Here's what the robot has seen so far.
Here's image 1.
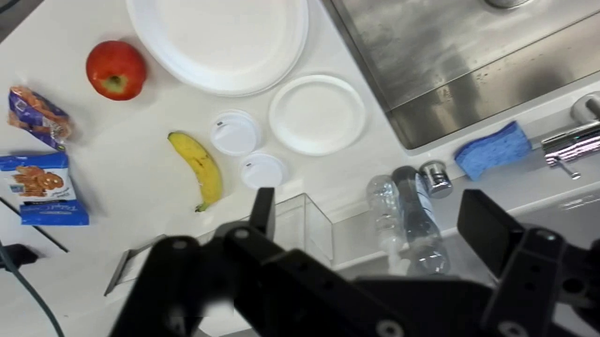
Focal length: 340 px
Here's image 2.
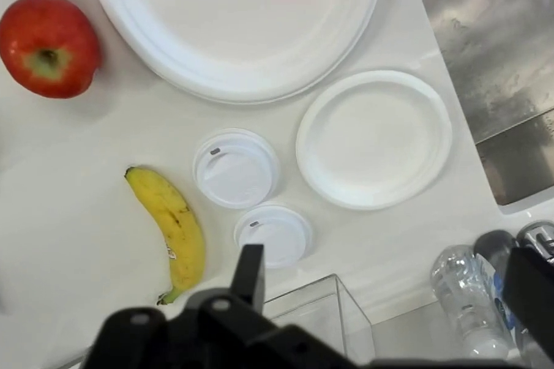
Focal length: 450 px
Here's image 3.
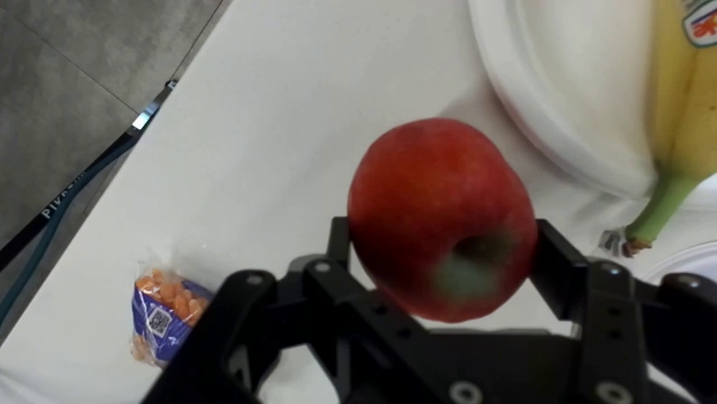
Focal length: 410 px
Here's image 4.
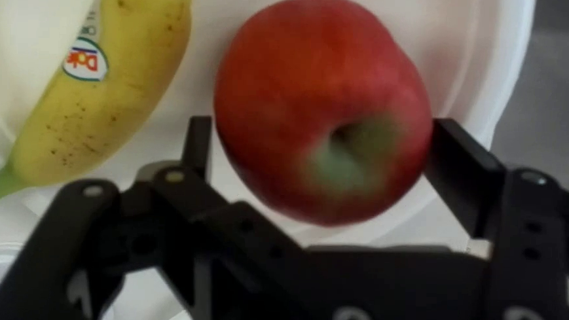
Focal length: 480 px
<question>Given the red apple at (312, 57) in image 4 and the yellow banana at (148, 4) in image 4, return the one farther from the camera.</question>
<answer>The yellow banana</answer>
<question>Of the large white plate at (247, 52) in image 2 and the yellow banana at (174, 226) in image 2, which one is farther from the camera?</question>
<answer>The yellow banana</answer>
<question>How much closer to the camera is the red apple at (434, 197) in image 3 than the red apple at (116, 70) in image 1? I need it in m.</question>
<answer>0.309 m</answer>
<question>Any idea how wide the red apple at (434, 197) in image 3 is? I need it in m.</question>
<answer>Around 0.057 m</answer>
